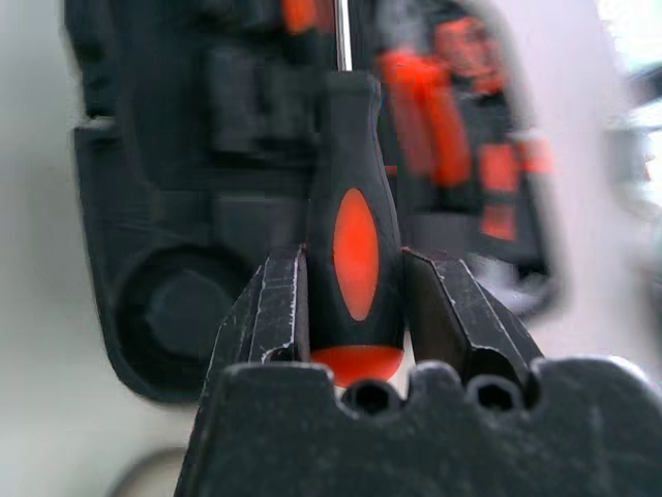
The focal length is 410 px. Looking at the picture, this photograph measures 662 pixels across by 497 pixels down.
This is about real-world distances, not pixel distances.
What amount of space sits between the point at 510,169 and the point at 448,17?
0.105 meters

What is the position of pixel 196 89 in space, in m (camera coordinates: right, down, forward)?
(-0.057, -0.068, 0.179)

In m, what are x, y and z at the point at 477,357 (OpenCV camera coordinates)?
(0.024, 0.018, 0.065)

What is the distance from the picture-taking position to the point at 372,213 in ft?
0.336

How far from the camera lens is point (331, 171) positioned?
0.348ft

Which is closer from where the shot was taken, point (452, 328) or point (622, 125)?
point (452, 328)

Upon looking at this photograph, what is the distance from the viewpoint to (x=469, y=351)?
0.065 m

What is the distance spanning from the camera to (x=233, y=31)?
0.613 ft

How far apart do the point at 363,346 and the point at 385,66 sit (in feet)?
0.585

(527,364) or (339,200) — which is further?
(339,200)

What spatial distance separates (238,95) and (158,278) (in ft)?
0.279

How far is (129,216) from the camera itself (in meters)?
0.138

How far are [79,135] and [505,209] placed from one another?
0.221m

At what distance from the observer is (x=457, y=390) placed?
0.192 feet

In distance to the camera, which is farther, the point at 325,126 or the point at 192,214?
the point at 192,214

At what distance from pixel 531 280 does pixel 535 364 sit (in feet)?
0.687

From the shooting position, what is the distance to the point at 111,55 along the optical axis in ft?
0.471

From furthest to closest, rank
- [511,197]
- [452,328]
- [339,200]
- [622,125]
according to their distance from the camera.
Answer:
1. [622,125]
2. [511,197]
3. [339,200]
4. [452,328]

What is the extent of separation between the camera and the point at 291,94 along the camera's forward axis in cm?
18.9

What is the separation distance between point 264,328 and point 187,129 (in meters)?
0.131

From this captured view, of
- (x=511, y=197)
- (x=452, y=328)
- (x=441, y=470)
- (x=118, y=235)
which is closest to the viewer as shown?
(x=441, y=470)

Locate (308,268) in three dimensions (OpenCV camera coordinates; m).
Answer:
(-0.004, 0.006, 0.099)

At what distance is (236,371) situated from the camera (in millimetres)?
62
